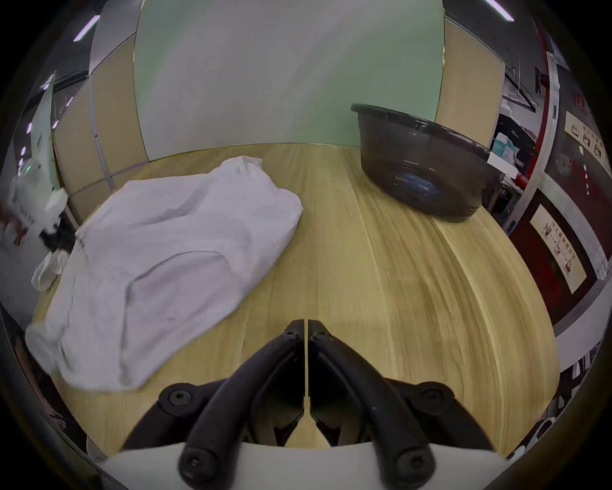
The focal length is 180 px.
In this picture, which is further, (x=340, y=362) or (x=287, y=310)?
(x=287, y=310)

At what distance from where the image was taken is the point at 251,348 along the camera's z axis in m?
0.133

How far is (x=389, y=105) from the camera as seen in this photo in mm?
429

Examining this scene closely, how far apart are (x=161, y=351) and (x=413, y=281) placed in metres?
0.277

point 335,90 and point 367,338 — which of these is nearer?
point 367,338

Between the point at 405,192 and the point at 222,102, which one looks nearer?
the point at 405,192

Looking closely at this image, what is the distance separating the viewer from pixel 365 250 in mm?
215

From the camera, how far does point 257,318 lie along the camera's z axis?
0.153 metres

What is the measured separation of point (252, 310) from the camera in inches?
6.23

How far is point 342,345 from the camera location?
0.079 meters

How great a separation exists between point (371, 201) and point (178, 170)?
0.518 metres

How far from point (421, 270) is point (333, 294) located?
11.9 centimetres

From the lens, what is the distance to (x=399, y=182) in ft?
0.890

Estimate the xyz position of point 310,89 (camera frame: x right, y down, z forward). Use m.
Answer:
(0.014, -0.475, 0.418)

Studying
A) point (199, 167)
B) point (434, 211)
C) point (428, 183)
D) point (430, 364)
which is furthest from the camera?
point (199, 167)

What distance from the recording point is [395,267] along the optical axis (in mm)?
198

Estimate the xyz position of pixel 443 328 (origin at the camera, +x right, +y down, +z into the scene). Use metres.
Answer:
(0.143, 0.087, 0.139)

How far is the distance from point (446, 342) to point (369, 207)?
0.742 ft

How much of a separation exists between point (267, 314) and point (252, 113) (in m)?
0.600

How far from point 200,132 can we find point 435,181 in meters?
0.713

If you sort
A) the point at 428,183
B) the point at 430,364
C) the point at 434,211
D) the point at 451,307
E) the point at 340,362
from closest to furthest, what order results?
1. the point at 340,362
2. the point at 430,364
3. the point at 451,307
4. the point at 428,183
5. the point at 434,211

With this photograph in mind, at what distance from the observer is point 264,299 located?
16.7 cm

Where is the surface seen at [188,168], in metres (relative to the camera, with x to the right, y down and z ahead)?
(-0.340, -0.221, 0.420)
